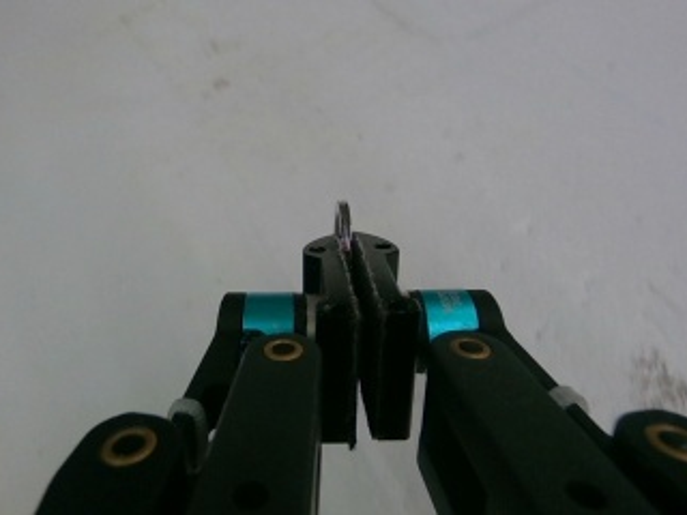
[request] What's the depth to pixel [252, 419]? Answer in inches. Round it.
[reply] 2 inches
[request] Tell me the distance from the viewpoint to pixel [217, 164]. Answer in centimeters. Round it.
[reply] 21 centimeters
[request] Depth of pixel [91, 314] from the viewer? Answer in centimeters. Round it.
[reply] 17 centimeters
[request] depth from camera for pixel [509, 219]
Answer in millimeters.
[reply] 184 millimeters
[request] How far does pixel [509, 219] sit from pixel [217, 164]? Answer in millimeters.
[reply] 126 millimeters
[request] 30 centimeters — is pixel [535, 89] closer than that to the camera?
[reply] yes
